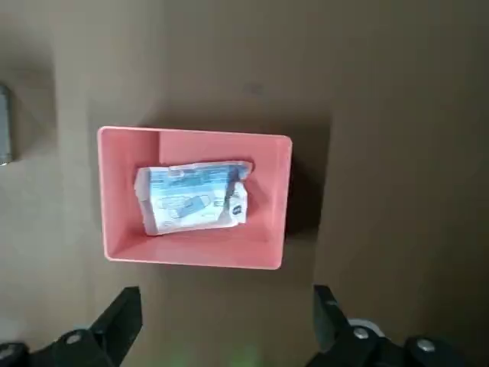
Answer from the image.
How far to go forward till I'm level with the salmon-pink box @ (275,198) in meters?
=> 0.374 m
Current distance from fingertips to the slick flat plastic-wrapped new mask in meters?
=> 0.361 m
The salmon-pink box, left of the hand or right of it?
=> right
